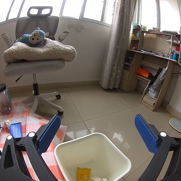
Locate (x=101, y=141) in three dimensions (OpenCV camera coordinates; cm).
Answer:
(4.7, 22.6, 36.0)

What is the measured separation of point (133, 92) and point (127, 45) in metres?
0.825

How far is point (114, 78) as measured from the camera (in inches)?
54.00

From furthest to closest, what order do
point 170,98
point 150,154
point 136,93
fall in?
point 136,93 → point 170,98 → point 150,154

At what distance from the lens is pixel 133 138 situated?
632mm

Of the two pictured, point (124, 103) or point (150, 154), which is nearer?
point (150, 154)

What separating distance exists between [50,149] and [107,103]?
3.039 ft

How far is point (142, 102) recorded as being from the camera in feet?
3.757

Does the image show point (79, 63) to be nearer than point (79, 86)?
Yes

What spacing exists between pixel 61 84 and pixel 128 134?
113.9 cm

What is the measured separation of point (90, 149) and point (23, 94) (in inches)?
47.11

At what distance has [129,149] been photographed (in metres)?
0.536

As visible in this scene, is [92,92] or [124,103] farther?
[92,92]

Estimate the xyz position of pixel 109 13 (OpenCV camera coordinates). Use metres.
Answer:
(0.307, -1.369, 1.160)

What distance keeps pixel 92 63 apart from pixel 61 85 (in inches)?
23.63

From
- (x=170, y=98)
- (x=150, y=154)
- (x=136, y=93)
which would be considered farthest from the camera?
(x=136, y=93)

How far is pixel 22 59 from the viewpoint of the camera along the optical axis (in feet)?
1.462

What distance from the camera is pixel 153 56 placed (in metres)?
0.994

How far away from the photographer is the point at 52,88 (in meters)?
1.323

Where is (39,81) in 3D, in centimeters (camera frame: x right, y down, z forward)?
(-76.2, -12.5, 120.8)

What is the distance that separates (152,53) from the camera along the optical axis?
2.841 ft

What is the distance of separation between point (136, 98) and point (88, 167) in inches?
48.40

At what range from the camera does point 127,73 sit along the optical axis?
4.484 feet
